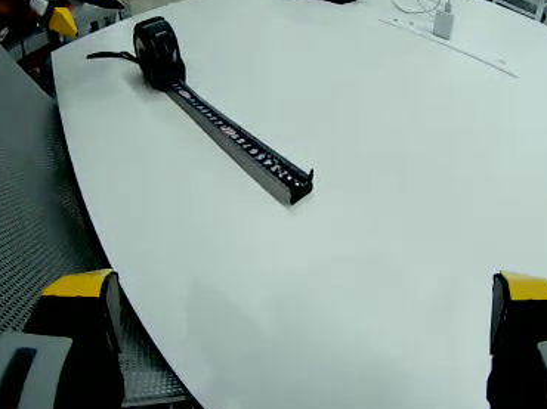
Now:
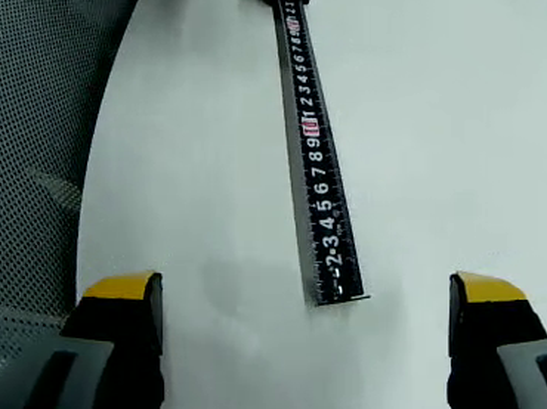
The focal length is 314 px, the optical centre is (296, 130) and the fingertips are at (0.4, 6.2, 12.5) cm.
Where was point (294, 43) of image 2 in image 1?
[192, 101]
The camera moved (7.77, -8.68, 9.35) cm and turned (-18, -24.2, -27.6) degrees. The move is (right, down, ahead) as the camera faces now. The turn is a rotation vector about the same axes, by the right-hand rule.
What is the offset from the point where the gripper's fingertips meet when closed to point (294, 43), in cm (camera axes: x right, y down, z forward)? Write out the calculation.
In image 1: (192, 101)
Lens distortion: small
Without the rotation = (192, 101) rotated by (18, 24.2, 27.6) degrees = (373, -16)
Parallax in x = 373 − 294 = 79 px
Pixels from centre = 373 − 296 = 77 px
Depth = (focal length × move right − pixels from centre × move ahead) ÷ parallax = (314 × 7.77 − 77 × 9.35) ÷ 79 = (2439.78 − 719.95) ÷ 79 = 1719.83 ÷ 79 = 21.8 cm
Right of the camera ≈ -0.1 cm
Down from the camera ≈ -6.2 cm
From the fingertips = (right, down, depth) − fingertips = (-0.1, -6.2, 21.8) − (0.4, 6.2, 12.5) = (-0.5, -12.4, 9.3) cm
Would the fingertips close on that exact spot? no
